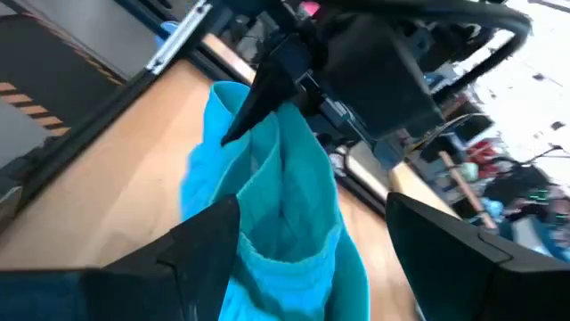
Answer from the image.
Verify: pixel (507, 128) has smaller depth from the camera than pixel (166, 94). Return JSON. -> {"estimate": false}
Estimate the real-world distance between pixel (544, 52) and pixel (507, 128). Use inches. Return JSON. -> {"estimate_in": 37.7}
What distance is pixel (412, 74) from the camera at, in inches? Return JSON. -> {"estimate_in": 5.5}
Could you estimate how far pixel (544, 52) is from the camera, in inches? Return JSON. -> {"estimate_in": 135.3}
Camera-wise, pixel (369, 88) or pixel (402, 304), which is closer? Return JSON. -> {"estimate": "pixel (369, 88)"}
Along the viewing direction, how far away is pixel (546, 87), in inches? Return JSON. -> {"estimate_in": 137.4}
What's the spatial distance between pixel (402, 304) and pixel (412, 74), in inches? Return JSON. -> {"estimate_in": 23.0}
